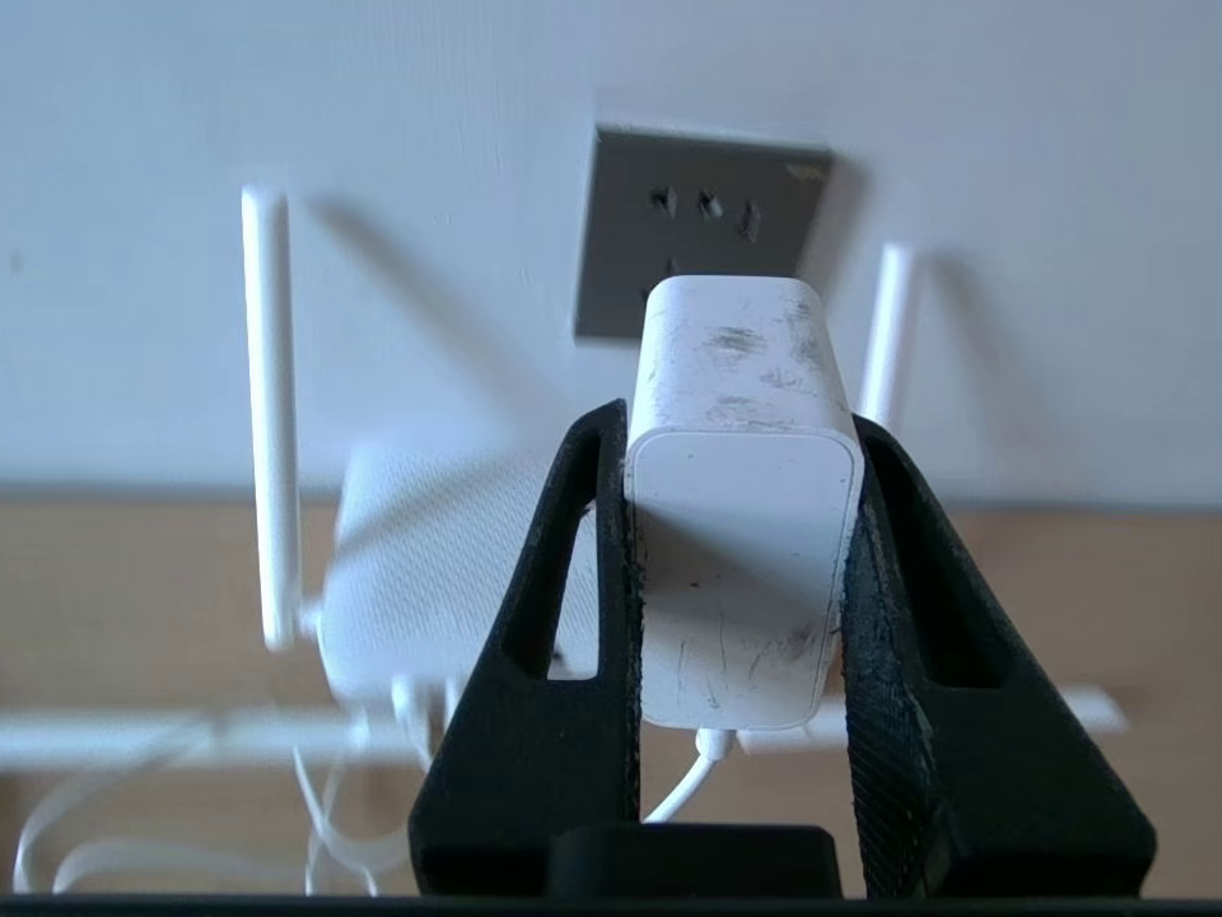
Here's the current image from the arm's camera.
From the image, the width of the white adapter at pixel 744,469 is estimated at 3 cm.
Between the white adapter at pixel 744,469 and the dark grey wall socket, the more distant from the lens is the dark grey wall socket.
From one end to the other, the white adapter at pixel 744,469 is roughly 7 cm.
